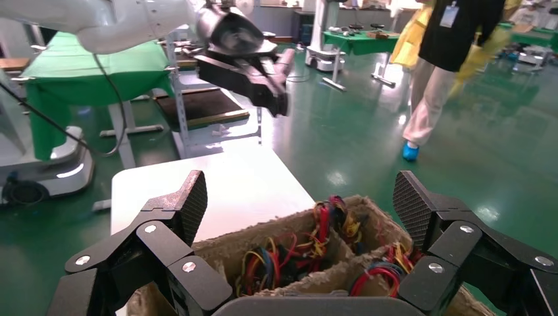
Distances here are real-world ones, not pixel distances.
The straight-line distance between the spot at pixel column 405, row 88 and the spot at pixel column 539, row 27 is 2.7 meters.
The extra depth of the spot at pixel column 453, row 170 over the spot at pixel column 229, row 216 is 1.2 meters.
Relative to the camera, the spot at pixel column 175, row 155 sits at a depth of 2.2 meters.
